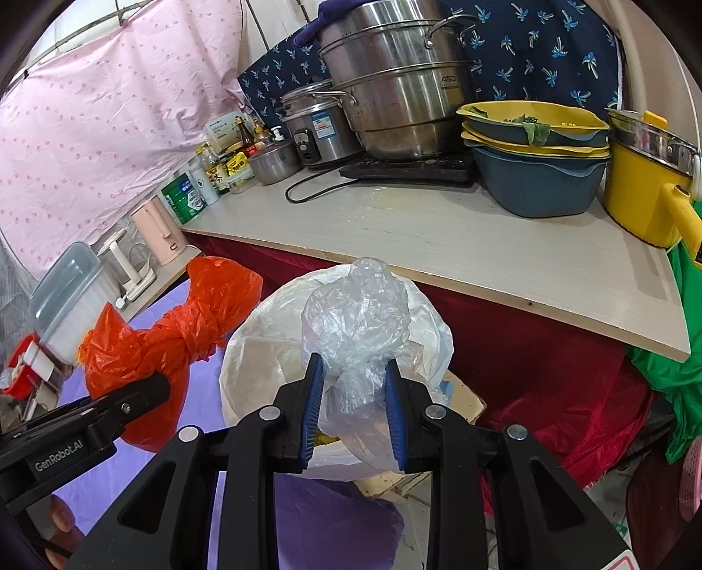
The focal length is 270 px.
Prompt: Please identify which of pixel column 183, row 373 and the counter seen at column 439, row 237 is nearest the camera. Tell me briefly.
Response: Pixel column 183, row 373 is closest.

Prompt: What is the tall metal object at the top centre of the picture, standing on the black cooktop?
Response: It is a stacked stainless steel steamer pot.

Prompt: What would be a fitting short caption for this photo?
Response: Robot gripper handling a clear plastic bag in a kitchen

Prompt: How far is pixel column 452, row 300 from where the picture was taken? Tell me briefly.
Response: It's about 29.6 centimetres away.

Prompt: As seen in the photo, which lies farther from the camera: the rice cooker seen at column 320, row 127 or the white-lined bin seen at column 263, row 351? Tell me briefly.
Response: It's the rice cooker.

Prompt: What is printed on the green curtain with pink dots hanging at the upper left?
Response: The curtain at the upper left is actually pale pink, with a pattern of small darker pink marks.

Prompt: Guess how far the red cloth seen at column 549, row 386 is from the lens. Tell me briefly.
Response: I'd say 37.8 centimetres.

